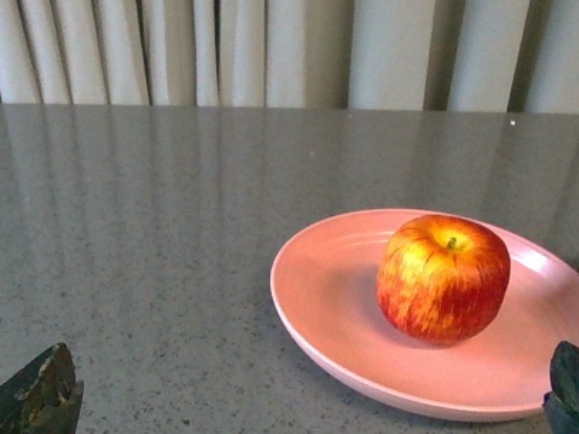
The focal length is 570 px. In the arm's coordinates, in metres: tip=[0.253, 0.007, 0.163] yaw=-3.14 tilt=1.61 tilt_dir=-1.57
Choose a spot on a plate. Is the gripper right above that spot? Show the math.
Plate: at (336, 309)
Going straight down, the gripper lands: below the picture
Error right in the picture ≈ 0.049 m
Error up in the picture ≈ 0.213 m
Picture right, in the arm's axes = (cos(yaw), sin(yaw)) = (cos(-3.14), sin(-3.14)) = (-1.000, -0.002)
Picture up, in the arm's axes = (-sin(yaw), cos(yaw)) = (0.002, -1.000)
Move = error right · picture right + error up · picture up = 0.049 · (-1.000, -0.002) + 0.213 · (0.002, -1.000) = (-0.049, -0.213) m
New position = tip + move = (0.253, 0.007) + (-0.049, -0.213) = (0.204, -0.206) m
Length of the move = √((-0.049)² + (-0.213)²) = 0.219 m
Lined up (within 0.02 m)? 0.219 ≥ 0.02, so no
